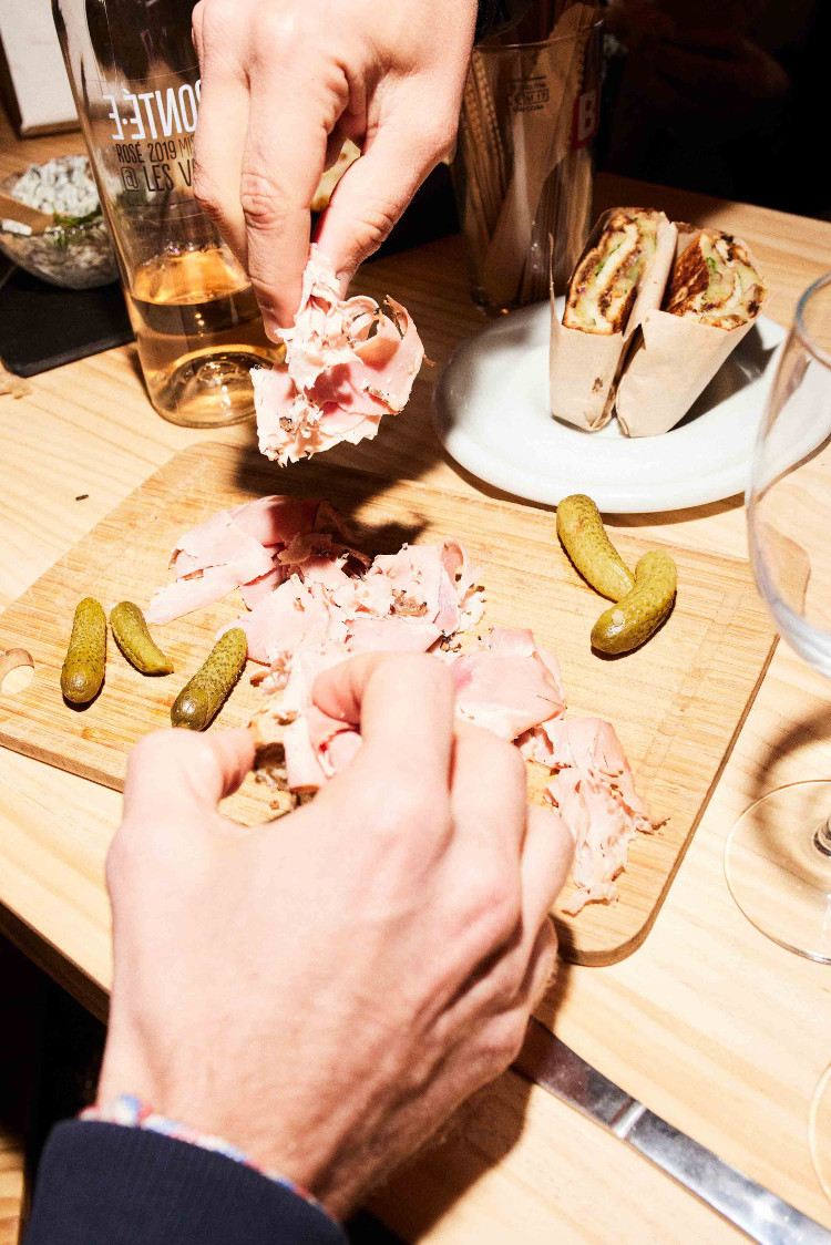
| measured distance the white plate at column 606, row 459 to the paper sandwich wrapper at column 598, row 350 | 0.049 m |
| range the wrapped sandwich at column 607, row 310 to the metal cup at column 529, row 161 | 0.129 m |
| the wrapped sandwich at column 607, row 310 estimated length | 0.103 m |
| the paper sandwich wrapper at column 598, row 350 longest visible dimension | 0.103 m |
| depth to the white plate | 0.682 m |
